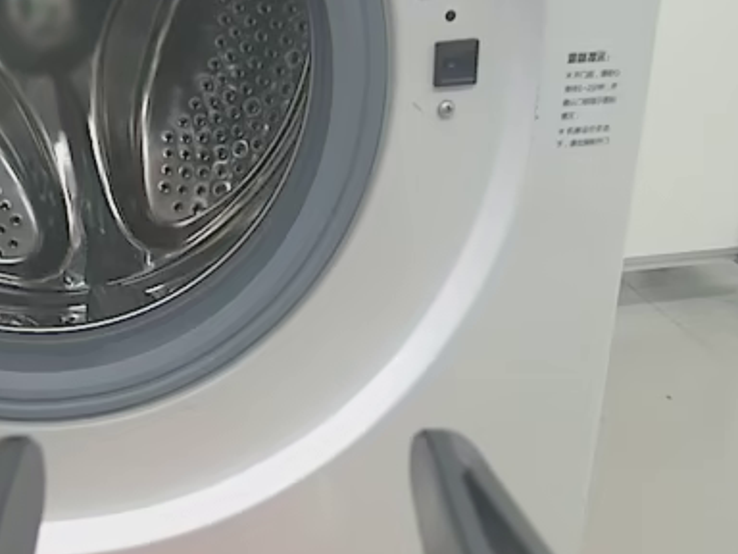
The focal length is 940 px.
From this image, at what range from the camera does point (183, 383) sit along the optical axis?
452mm

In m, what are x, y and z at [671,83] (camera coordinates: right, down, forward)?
(0.333, -0.212, 1.136)

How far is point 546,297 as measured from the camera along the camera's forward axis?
487 mm

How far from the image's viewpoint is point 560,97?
0.446 metres

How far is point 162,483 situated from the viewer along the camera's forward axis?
0.473 metres

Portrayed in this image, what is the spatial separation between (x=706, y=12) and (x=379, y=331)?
790 millimetres

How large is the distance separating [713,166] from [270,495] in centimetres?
88.0

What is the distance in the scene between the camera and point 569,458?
21.02 inches

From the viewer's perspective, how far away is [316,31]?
1.382 ft

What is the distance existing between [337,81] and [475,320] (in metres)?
0.136

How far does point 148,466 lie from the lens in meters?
0.468

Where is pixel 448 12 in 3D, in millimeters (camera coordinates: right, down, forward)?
(34, -115, 433)

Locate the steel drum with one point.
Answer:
[20, 64]

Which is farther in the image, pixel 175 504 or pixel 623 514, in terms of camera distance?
pixel 623 514

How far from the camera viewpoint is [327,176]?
44.2cm

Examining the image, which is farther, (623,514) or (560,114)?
(623,514)

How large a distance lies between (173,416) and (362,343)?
0.336ft
